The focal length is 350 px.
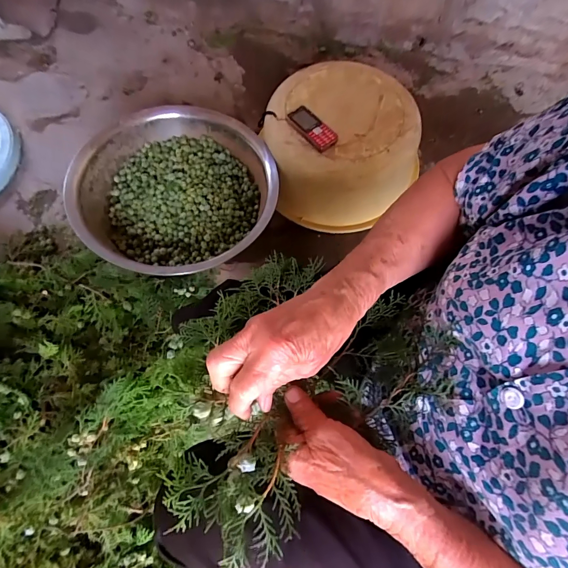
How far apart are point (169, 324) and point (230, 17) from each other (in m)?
0.993

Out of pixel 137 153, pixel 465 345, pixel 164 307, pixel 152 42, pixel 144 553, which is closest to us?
pixel 465 345

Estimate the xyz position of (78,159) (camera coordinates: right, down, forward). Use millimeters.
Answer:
(-475, -287, 811)

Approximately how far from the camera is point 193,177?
87.5 cm

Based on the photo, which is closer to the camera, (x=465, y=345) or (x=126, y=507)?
(x=465, y=345)

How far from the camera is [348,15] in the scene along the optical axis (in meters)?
1.020

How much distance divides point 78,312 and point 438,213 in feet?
2.268

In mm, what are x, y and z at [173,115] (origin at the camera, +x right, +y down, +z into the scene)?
(-279, -426, 888)

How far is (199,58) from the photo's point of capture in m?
1.136

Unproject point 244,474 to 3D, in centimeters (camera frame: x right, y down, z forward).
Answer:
(-2.9, 14.0, 25.9)

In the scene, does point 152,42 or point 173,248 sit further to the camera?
point 152,42

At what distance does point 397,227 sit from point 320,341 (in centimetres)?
13.8

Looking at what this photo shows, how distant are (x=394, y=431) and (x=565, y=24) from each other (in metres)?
1.184

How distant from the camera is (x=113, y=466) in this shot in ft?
2.044

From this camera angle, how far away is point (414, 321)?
340 mm

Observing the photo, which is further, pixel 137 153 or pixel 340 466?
pixel 137 153

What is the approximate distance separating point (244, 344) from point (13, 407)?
0.516m

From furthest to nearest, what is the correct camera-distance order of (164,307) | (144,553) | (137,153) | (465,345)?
(137,153)
(164,307)
(144,553)
(465,345)

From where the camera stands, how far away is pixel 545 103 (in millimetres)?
991

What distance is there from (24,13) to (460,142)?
1.512 m

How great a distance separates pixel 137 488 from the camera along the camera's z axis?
2.096 feet

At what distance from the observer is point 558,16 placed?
2.938 feet

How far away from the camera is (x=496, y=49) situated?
0.995 m
